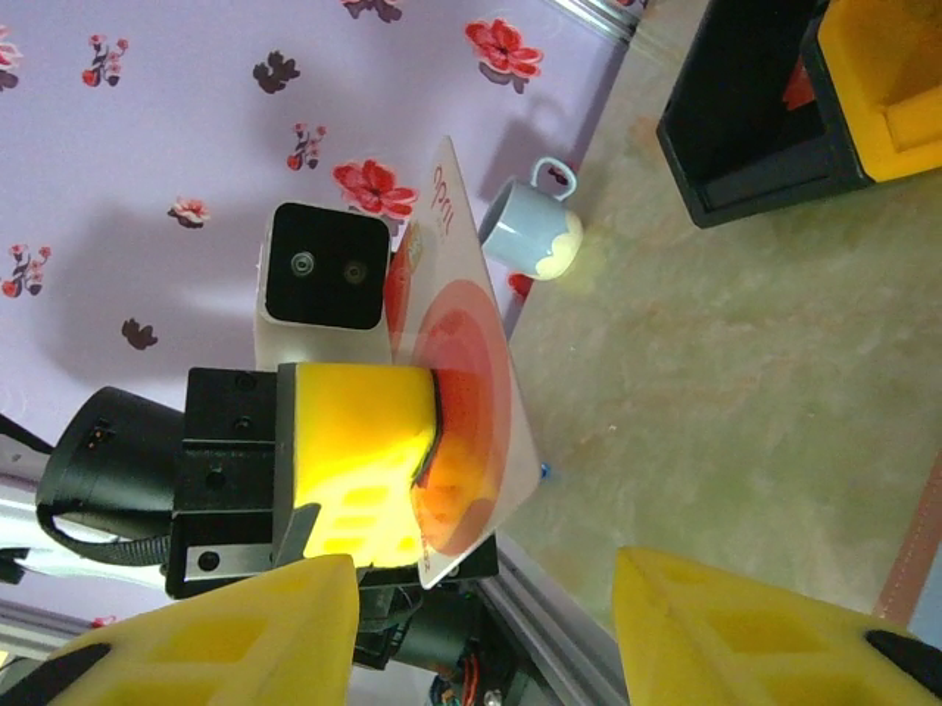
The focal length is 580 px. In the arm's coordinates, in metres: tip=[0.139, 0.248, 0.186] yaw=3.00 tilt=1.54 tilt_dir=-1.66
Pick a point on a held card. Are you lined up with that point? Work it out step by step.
Held card: pixel (468, 347)
Going straight down, the gripper lands: right of the picture
Error right in the picture ≈ 0.021 m, ignoring height (the point only appears left of the landing spot because of the viewpoint)
Error up in the picture ≈ 0.032 m
Picture right, in the arm's axes = (cos(yaw), sin(yaw)) = (cos(3.00), sin(3.00)) = (-0.990, 0.141)
Picture up, in the arm's axes = (-sin(yaw), cos(yaw)) = (-0.141, -0.990)
Move = error right · picture right + error up · picture up = 0.021 · (-0.990, 0.141) + 0.032 · (-0.141, -0.990) = (-0.025, -0.029) m
Target = tip + move = (0.139, 0.248) + (-0.025, -0.029) = (0.114, 0.219) m
Length of the move = √((-0.025)² + (-0.029)²) = 0.038 m
Lined up (within 0.02 m)? 0.038 ≥ 0.02, so no
